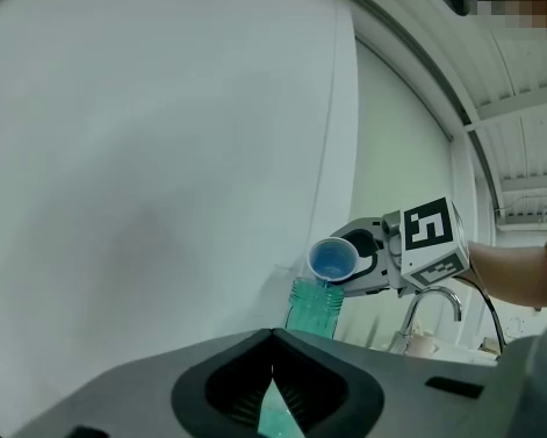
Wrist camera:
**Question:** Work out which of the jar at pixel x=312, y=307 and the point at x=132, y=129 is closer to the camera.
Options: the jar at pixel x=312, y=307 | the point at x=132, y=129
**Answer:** the jar at pixel x=312, y=307

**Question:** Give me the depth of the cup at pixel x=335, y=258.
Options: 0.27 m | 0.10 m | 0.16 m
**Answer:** 0.27 m

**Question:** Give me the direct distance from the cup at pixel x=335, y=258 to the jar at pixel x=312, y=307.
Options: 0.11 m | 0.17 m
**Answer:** 0.11 m

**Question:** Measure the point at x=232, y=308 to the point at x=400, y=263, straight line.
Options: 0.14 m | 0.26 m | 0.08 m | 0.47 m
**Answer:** 0.26 m

